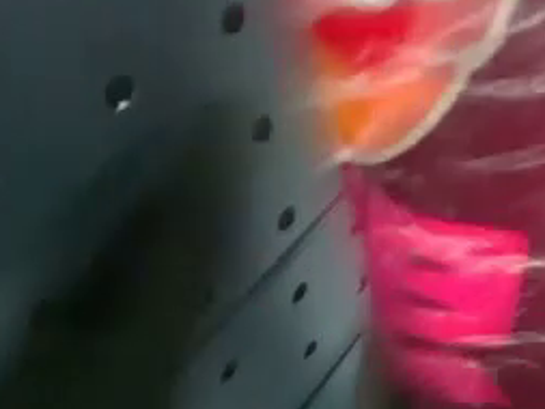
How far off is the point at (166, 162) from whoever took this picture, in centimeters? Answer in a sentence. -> Relative to the camera, the point at (166, 162) sits at a depth of 11.8cm.
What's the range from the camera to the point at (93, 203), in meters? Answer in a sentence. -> The distance between the lens and the point at (93, 203) is 0.110m.
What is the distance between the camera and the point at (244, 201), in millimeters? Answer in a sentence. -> The distance between the lens and the point at (244, 201) is 136mm.
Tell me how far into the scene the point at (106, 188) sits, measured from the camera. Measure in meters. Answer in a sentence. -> Looking through the camera, the point at (106, 188) is about 0.111m away.
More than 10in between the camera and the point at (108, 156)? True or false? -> False.
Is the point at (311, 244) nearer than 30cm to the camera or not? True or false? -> True.
